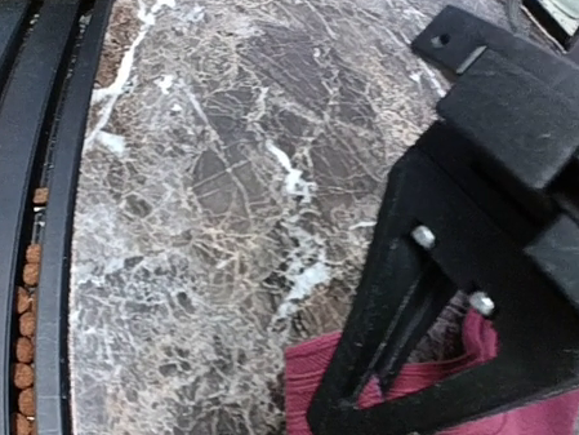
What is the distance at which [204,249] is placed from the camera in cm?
15.0

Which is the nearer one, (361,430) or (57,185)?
(361,430)

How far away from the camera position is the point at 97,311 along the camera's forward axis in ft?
0.422

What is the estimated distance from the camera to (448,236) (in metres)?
0.087

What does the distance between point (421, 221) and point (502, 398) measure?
0.135ft

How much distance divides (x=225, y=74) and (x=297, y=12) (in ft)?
0.266

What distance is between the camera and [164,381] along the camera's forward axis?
0.123 m

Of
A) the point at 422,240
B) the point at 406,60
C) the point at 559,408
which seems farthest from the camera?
the point at 406,60

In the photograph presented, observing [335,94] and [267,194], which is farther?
[335,94]

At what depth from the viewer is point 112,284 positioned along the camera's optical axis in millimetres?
135

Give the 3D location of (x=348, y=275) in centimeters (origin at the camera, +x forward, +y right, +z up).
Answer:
(16.0, 2.2, -2.1)

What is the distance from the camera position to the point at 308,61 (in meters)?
0.223

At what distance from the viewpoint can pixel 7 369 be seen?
11.0 cm

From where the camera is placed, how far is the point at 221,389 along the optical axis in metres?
0.126

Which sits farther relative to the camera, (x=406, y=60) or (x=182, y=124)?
(x=406, y=60)

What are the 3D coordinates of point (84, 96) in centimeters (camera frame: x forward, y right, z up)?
(17.2, -8.9, 5.2)

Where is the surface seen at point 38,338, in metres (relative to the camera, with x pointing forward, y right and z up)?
(0.118, -0.078, -0.037)

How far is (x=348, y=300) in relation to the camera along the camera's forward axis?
0.154 metres

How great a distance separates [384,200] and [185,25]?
0.167 meters

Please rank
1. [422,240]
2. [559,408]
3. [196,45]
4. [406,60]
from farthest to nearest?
[406,60] > [196,45] > [559,408] > [422,240]

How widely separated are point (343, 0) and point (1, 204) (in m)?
0.240

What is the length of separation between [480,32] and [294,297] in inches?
4.16

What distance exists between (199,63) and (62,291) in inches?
4.87
